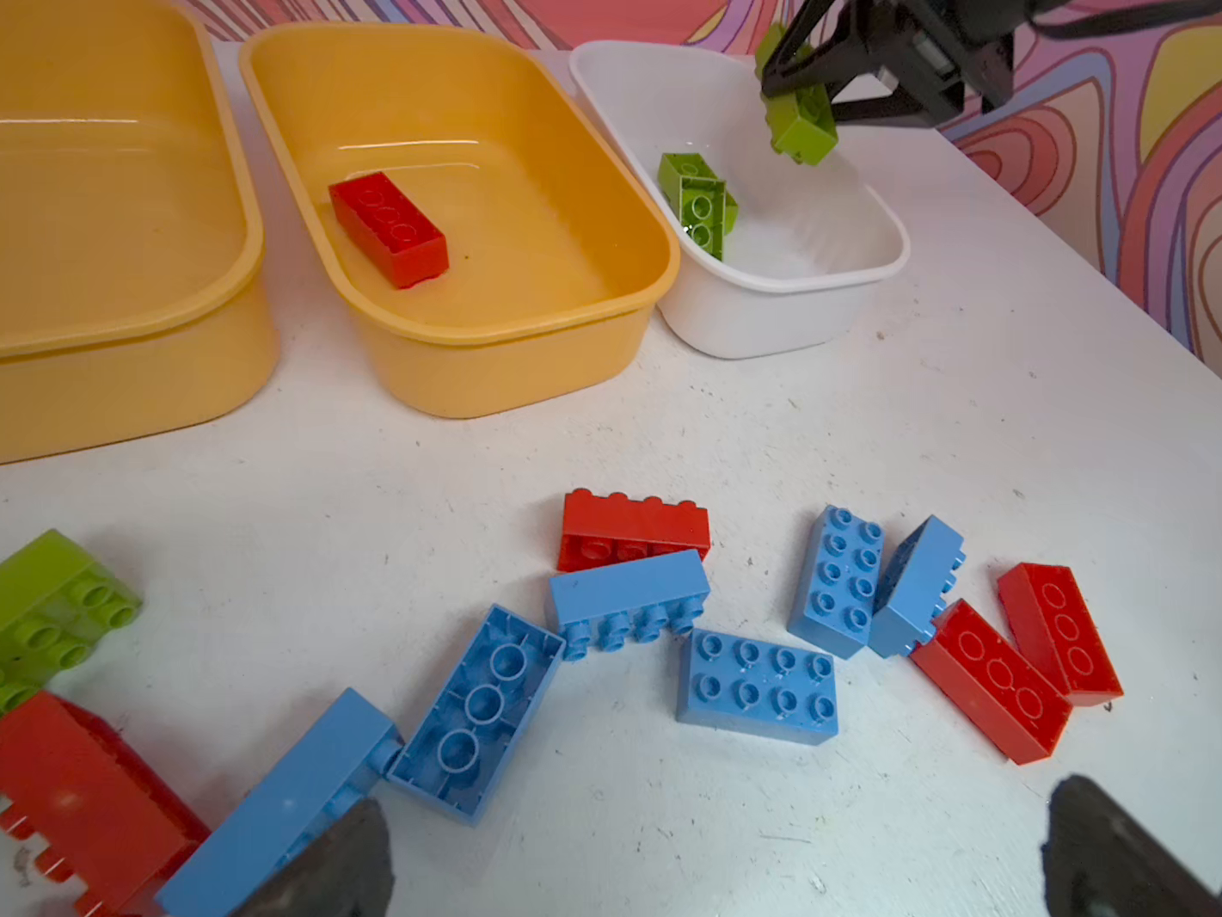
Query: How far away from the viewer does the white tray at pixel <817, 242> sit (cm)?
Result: 42.7cm
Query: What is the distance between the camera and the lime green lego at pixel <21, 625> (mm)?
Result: 178mm
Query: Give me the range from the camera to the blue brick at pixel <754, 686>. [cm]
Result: 22.9cm
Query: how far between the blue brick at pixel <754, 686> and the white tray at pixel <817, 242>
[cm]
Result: 32.7cm
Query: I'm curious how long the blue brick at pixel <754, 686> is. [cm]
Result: 6.4cm
